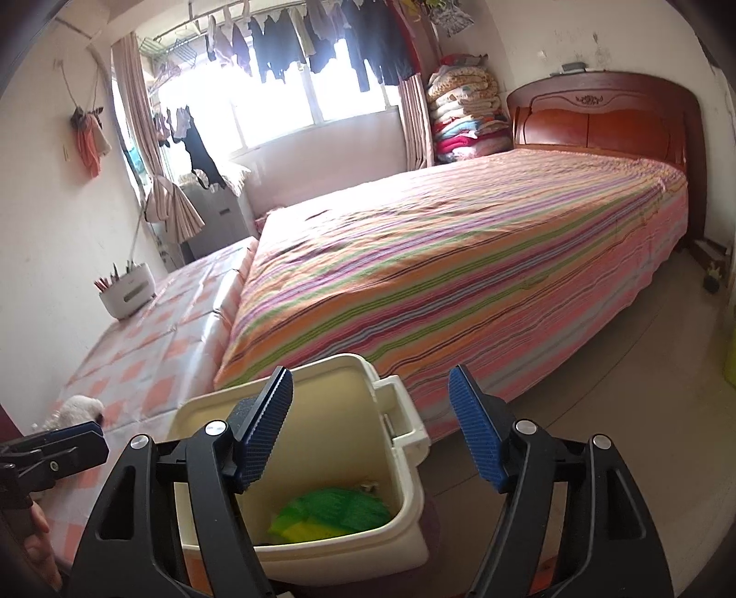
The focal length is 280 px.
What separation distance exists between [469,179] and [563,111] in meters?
1.393

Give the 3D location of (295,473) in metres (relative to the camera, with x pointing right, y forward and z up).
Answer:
(-0.089, 0.284, -0.204)

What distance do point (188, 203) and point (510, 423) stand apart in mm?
2120

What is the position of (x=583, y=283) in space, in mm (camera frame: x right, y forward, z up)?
(466, 490, 40)

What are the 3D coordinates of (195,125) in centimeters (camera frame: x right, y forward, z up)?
(-123.6, 143.5, 125.0)

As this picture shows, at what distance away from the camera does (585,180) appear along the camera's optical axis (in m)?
0.669

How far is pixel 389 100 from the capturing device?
246.4 cm

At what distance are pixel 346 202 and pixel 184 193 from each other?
1.509 m

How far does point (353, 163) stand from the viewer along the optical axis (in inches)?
103.77

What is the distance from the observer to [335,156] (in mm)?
2560

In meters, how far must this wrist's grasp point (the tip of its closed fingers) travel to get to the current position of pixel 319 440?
0.188

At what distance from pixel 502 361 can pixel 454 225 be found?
266 millimetres

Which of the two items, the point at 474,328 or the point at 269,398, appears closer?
the point at 269,398

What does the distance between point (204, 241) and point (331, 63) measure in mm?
1870

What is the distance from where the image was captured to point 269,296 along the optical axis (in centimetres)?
43.3

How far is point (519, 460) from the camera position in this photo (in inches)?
2.45

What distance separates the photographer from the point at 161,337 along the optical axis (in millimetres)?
440

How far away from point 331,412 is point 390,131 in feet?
9.905

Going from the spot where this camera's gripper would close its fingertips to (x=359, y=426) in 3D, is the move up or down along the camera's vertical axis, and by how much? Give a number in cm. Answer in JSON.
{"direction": "down", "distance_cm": 8.8}

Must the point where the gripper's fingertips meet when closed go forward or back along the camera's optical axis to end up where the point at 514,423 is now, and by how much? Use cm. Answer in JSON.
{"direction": "back", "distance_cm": 5.7}

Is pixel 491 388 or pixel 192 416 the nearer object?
pixel 192 416

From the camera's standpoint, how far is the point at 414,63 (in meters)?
1.786

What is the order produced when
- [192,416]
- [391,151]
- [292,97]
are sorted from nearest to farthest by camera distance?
1. [192,416]
2. [292,97]
3. [391,151]

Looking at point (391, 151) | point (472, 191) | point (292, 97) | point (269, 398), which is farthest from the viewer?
point (391, 151)

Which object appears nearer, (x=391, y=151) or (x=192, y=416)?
(x=192, y=416)

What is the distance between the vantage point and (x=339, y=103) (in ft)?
7.844

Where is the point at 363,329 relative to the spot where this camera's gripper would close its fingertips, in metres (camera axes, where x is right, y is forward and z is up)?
(-0.010, 0.246, 0.000)
